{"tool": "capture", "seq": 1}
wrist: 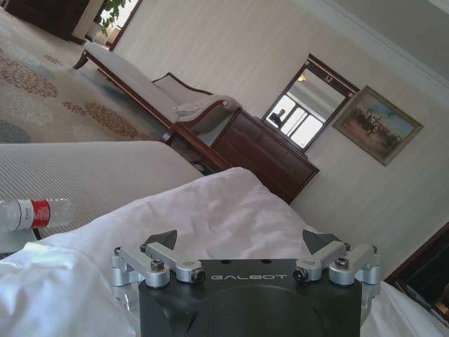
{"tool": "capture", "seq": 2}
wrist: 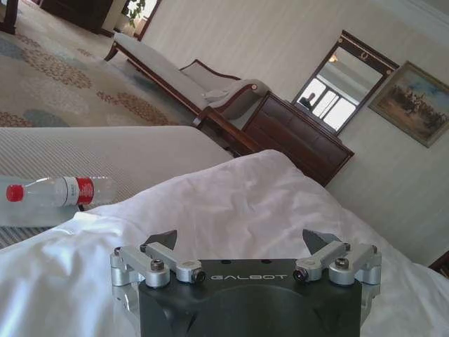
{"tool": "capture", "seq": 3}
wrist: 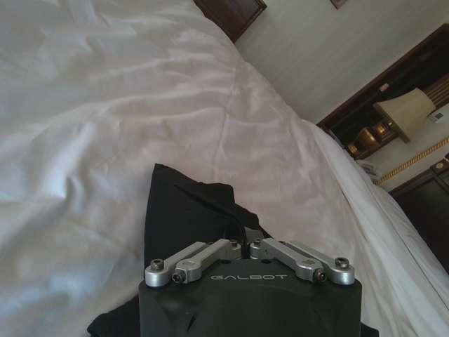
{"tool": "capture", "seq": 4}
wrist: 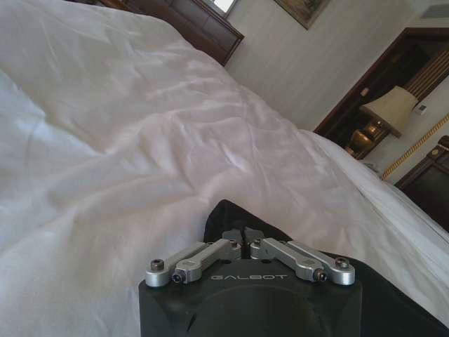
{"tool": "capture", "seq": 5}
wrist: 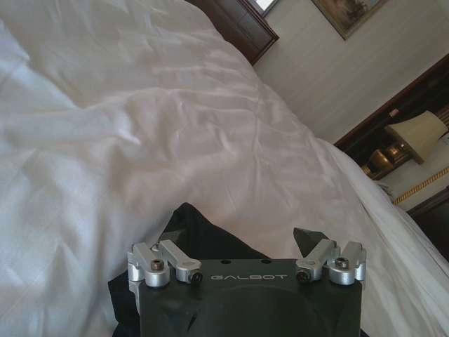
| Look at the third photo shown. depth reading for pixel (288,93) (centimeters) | 348 |
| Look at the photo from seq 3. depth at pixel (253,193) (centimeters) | 52 |
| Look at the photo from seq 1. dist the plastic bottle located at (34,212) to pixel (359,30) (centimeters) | 370 |
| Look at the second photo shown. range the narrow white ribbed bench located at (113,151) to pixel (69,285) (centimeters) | 71 |
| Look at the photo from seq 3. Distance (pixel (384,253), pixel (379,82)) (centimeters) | 297 |
